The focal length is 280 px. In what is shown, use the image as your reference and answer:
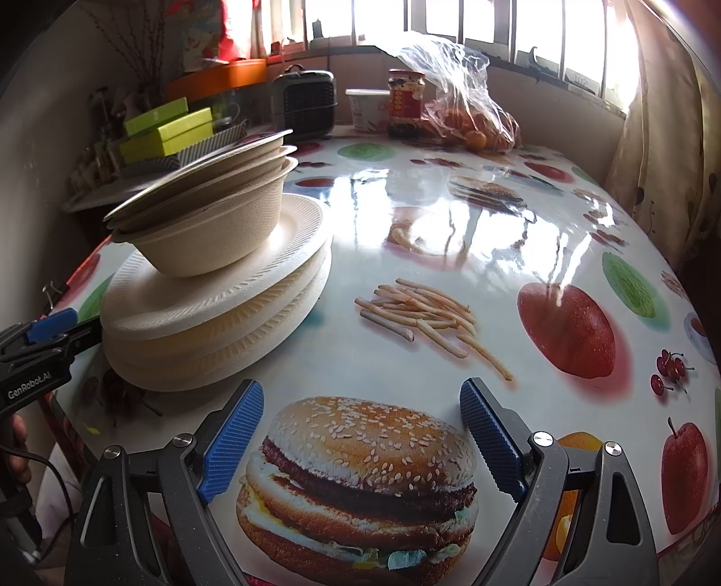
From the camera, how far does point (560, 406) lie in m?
0.106

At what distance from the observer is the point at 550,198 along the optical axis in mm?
277

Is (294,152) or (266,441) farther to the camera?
(294,152)

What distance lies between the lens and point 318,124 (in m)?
0.416

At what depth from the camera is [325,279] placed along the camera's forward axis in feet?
0.518

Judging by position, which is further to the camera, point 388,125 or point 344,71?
point 344,71

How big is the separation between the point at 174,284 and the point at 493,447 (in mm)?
184

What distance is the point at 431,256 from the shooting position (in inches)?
7.27

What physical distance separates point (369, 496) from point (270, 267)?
10.7 cm

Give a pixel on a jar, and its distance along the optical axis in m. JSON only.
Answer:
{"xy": [406, 104], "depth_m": 0.378}

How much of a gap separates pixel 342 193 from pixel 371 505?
9.97 inches

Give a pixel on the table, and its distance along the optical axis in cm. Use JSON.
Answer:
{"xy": [451, 253], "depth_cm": 18.8}

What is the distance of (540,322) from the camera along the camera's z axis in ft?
0.472

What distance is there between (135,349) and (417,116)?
510 mm

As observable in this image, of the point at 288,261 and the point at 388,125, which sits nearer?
the point at 288,261

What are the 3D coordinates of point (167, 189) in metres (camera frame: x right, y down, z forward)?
(-0.080, -0.049, 0.087)

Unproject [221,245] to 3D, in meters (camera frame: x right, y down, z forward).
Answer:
(-0.069, -0.030, 0.124)

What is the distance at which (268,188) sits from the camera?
12.2 centimetres

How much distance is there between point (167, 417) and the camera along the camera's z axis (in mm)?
107
